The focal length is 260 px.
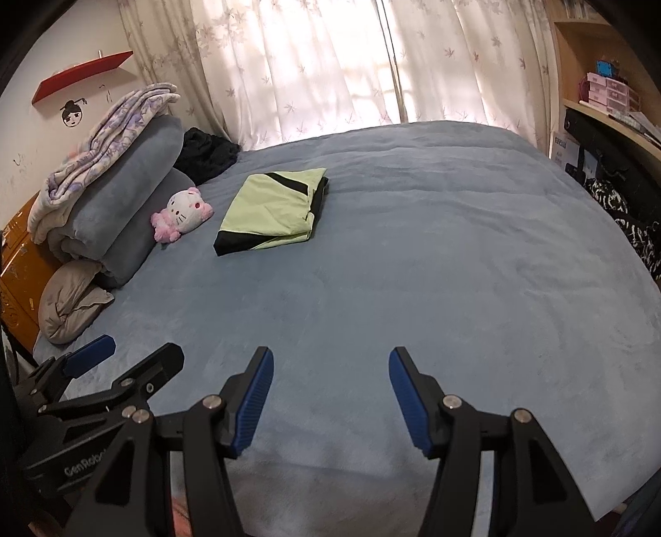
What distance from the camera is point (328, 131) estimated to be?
4.242ft

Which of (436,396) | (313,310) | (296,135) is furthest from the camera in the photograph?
(296,135)

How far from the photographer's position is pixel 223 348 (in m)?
0.385

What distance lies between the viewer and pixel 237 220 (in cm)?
65.2

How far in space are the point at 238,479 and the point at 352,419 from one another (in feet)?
0.544

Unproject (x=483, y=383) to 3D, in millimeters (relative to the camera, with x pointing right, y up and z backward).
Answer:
(193, -141, -254)

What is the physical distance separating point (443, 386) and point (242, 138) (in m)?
1.585

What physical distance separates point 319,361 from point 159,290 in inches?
20.03

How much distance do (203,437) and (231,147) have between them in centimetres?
151.3

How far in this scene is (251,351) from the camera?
0.370 m

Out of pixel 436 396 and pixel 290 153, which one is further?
pixel 290 153

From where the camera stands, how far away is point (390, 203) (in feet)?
1.964

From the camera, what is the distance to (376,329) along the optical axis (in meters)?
0.355

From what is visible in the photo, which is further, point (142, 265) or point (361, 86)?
point (361, 86)

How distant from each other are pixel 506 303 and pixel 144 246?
3.388 feet

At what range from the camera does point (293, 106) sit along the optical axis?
3.944ft

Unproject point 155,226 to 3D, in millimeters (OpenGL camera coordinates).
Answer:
(-622, 161, -746)

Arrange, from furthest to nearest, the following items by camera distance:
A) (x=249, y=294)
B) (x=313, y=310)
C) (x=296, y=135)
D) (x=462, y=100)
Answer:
(x=296, y=135)
(x=462, y=100)
(x=249, y=294)
(x=313, y=310)

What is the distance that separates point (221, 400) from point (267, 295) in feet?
1.290

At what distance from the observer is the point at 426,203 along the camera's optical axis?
0.568m

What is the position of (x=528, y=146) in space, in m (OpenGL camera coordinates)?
(0.832, 0.535, -0.739)

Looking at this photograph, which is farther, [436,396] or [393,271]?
[393,271]

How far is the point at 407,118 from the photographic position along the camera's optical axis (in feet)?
3.860
